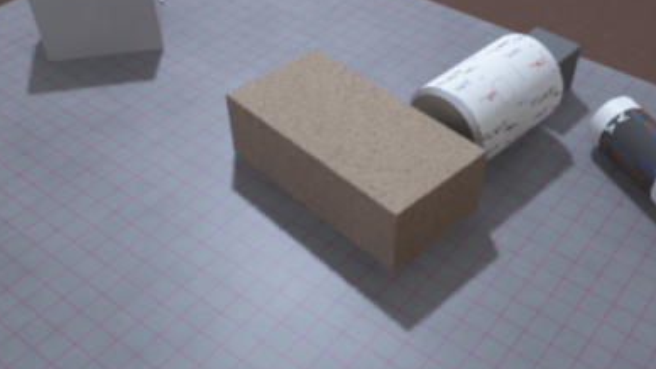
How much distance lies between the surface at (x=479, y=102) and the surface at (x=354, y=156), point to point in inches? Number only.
4.0
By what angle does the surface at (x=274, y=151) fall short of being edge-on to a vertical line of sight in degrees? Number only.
0
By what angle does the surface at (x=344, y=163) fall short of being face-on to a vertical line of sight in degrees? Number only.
1
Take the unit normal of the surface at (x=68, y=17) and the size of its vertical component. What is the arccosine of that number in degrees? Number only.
90
